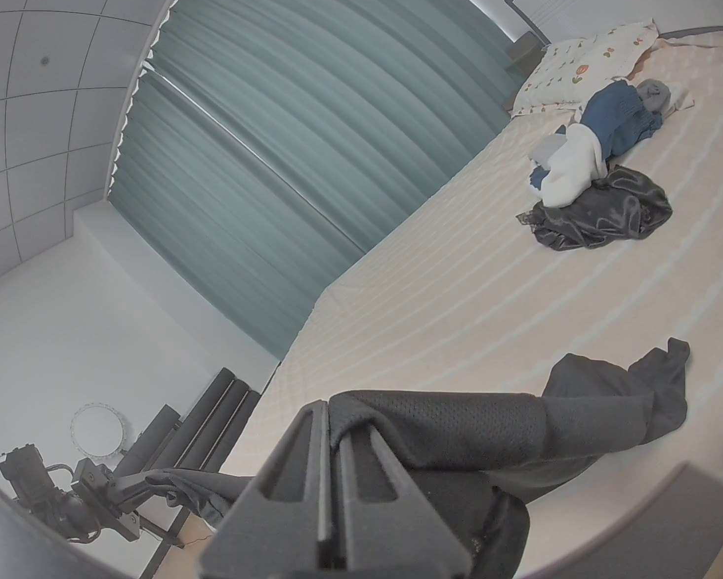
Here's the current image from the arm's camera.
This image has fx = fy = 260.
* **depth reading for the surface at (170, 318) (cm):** 213
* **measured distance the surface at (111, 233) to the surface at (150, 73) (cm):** 170
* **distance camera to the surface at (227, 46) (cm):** 117
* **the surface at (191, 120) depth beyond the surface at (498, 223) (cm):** 87
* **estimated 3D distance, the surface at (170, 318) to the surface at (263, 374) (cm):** 113
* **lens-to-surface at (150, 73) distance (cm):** 125
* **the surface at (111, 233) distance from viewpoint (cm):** 191
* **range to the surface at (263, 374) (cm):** 257
